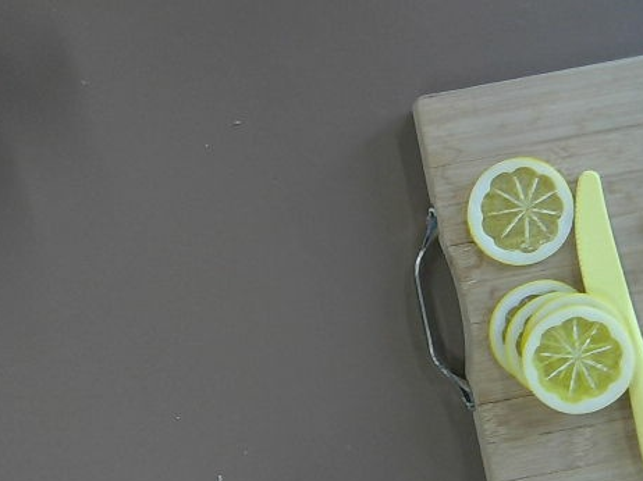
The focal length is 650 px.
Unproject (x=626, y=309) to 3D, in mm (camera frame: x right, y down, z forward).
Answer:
(167, 38, 352)

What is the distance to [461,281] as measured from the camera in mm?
360

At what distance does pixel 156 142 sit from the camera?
1.249 ft

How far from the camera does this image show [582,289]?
0.359 meters

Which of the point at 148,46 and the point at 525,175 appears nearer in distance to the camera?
the point at 525,175

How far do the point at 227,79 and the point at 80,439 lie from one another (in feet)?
0.742

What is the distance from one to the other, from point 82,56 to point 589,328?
1.064 ft

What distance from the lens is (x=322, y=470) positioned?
0.369 meters

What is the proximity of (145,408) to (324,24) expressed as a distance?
0.247m

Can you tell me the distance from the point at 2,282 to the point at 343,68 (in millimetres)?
234

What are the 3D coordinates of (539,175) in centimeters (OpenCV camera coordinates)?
(12.0, -3.6, 35.9)

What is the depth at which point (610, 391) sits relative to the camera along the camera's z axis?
340 millimetres

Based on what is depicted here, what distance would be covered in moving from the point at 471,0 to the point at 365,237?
0.151 meters

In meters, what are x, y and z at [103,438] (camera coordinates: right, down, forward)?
(-0.126, 0.115, 0.371)

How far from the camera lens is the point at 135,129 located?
1.251ft

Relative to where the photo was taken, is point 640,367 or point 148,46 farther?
point 148,46

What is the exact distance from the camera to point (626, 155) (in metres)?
0.363

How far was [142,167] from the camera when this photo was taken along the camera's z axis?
380 millimetres

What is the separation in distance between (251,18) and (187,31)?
0.038 m

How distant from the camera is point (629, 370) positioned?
34.0cm
